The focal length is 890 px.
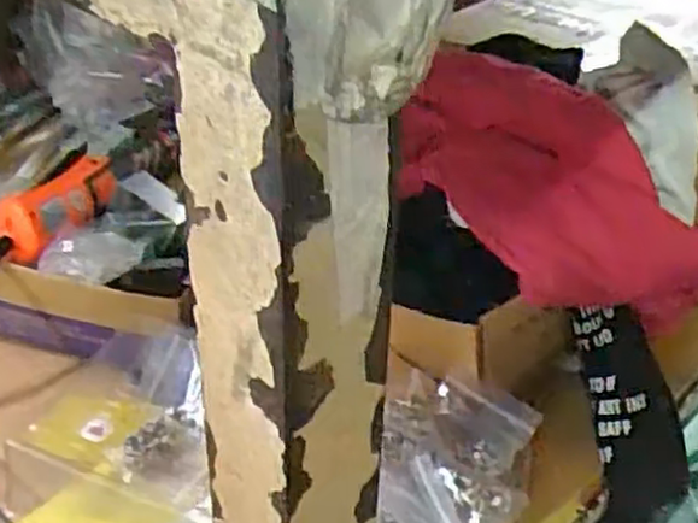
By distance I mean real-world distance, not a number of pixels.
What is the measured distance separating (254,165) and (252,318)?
0.148 ft

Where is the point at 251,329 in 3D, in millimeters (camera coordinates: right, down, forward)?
(-25, 17, 224)

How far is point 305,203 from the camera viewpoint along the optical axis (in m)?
0.20

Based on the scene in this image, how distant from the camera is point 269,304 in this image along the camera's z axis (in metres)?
0.21

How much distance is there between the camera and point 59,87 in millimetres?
884

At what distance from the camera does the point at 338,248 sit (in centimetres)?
21.3

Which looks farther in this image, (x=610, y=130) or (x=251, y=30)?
(x=610, y=130)

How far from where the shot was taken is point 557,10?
0.74m

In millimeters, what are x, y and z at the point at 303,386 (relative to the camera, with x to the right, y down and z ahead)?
(-12, 32, 228)

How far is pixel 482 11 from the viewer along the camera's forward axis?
0.70 meters

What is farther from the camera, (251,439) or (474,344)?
(474,344)

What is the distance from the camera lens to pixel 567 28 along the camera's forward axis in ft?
2.36

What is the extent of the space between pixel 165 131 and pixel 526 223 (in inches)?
12.96

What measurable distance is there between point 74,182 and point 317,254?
47.4cm

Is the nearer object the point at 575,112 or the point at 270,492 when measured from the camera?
the point at 270,492

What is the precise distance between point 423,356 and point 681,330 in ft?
0.67

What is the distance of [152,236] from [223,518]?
0.40m

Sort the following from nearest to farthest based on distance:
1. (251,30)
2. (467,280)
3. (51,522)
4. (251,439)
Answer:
(251,30)
(251,439)
(51,522)
(467,280)

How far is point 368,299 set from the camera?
231 millimetres

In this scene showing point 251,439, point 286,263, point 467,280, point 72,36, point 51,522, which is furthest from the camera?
point 72,36

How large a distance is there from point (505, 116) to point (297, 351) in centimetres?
39.9

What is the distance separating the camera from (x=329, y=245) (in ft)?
0.69

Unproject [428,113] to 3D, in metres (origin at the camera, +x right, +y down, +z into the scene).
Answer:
(0.054, -0.101, 0.608)
